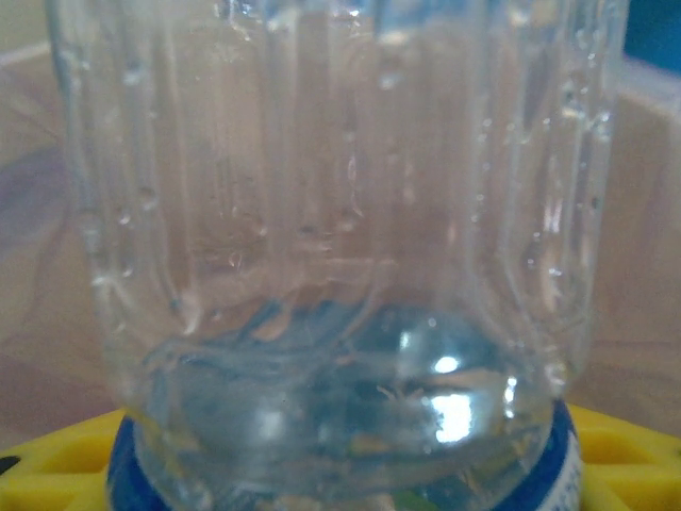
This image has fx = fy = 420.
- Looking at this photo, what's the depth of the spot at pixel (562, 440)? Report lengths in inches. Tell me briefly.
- The camera is 3 in from the spot at pixel (562, 440).
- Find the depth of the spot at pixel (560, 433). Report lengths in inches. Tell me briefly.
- About 3 in.
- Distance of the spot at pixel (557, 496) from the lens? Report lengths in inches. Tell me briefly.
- It's 2 in away.
